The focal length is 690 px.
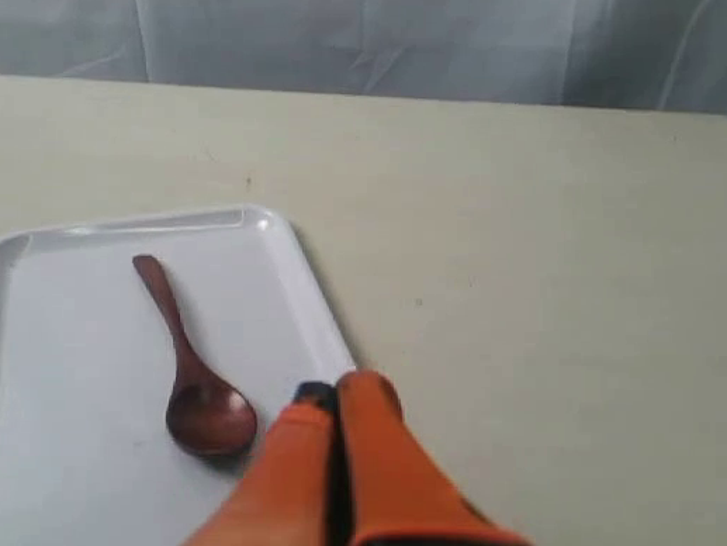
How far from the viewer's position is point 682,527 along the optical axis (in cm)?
33.1

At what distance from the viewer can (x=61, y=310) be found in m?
0.399

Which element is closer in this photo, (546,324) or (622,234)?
(546,324)

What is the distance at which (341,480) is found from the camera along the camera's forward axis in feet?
0.344

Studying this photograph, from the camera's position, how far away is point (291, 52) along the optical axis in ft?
2.592

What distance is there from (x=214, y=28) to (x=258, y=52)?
0.180ft

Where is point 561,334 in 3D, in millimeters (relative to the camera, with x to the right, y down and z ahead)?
(120, 37, 428)

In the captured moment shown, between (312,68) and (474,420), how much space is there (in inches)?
21.66

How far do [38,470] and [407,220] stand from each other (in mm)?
296

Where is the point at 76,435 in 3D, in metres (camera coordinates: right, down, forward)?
(-0.138, 0.078, 0.333)

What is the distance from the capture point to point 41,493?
0.307 metres

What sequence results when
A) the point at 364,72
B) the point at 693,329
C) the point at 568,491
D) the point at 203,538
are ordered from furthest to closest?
the point at 364,72 > the point at 693,329 > the point at 568,491 > the point at 203,538

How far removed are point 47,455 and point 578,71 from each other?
2.235 ft

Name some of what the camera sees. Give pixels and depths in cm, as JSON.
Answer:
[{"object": "tray", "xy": [37, 401], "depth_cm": 34.6}]

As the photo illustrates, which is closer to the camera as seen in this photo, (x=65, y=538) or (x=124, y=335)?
(x=65, y=538)

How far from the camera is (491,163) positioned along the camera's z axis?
595 mm

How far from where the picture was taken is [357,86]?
2.675 ft

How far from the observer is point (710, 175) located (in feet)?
2.020
